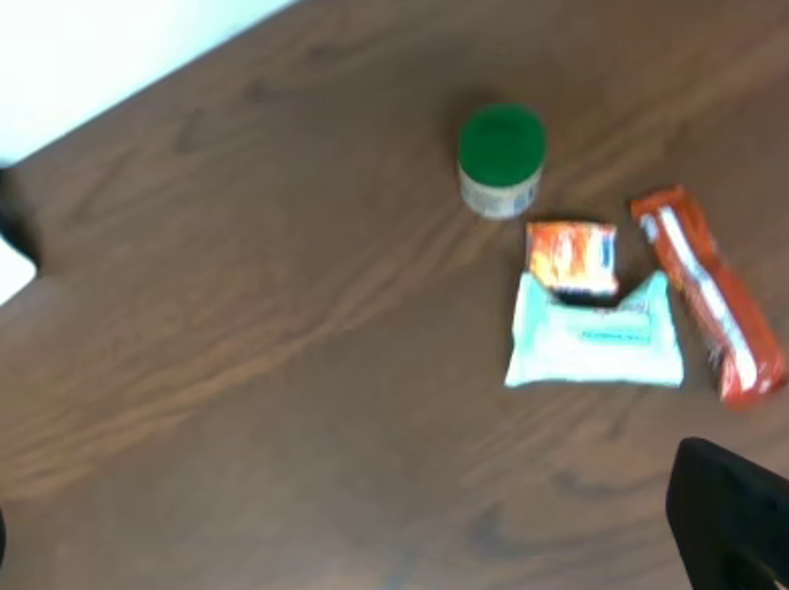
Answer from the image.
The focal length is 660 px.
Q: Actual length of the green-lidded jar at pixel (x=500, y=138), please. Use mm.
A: approximately 97 mm
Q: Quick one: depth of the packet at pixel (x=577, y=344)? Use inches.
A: approximately 20 in
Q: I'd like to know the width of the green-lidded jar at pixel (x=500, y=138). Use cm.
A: approximately 6 cm
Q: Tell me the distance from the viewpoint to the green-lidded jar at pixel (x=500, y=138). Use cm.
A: approximately 51 cm
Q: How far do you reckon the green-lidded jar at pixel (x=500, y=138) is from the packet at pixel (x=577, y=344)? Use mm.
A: approximately 169 mm
